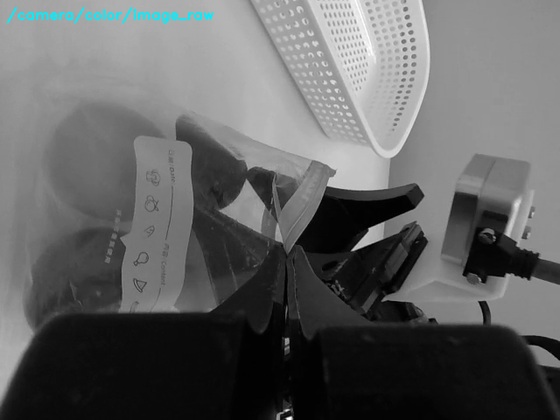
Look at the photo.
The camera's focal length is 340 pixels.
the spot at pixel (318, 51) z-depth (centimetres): 33.9
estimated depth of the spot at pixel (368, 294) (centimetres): 15.0
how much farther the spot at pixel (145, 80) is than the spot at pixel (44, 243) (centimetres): 4.4
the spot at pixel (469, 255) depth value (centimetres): 13.5
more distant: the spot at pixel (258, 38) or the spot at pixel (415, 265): spot at pixel (258, 38)
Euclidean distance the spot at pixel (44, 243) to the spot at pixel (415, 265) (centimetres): 24.0
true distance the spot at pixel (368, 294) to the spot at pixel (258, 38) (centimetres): 31.5
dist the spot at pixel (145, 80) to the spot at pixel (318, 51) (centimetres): 16.8
